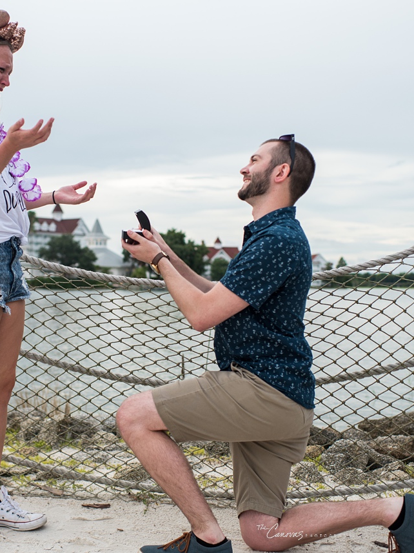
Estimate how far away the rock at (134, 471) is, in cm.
313.5
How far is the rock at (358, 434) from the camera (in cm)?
433.6
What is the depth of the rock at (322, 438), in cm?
416.4
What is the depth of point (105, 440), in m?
4.01
